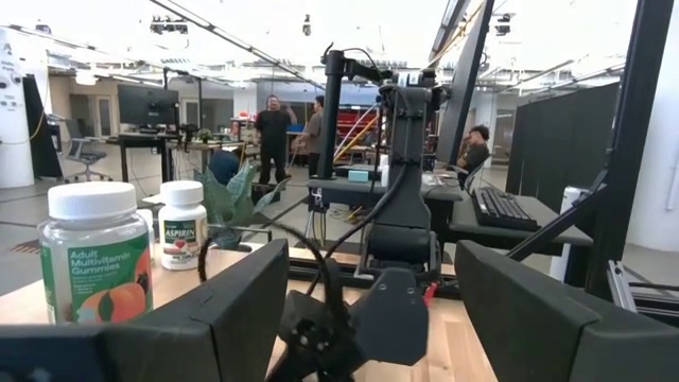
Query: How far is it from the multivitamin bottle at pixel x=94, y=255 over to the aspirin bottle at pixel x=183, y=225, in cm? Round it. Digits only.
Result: 15
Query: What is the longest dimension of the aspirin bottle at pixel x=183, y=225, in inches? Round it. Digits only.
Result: 4
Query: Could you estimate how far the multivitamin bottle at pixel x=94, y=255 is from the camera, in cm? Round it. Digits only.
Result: 22
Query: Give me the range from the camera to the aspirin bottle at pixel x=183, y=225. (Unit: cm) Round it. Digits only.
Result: 37
